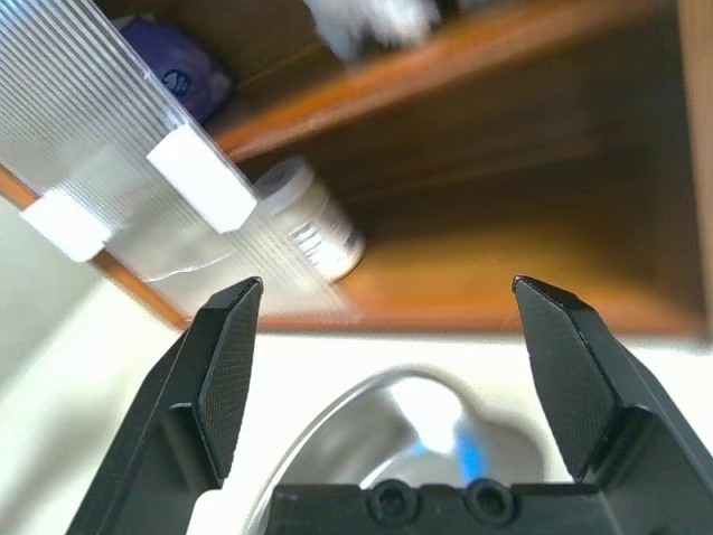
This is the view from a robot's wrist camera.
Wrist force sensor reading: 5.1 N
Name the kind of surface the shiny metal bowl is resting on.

A white surface, like a countertop

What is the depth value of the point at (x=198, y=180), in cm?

23.9

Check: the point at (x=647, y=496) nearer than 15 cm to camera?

Yes

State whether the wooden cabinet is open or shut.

Open

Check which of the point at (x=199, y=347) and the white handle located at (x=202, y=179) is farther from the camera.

white handle located at (x=202, y=179)

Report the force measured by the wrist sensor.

The wrist sensor measures a force of 5.1 N.

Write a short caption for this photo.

A black two-fingered gripper hovers over a shiny metal bowl in front of a wooden cabinet holding a small container.

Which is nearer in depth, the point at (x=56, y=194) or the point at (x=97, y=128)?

point at (x=97, y=128)

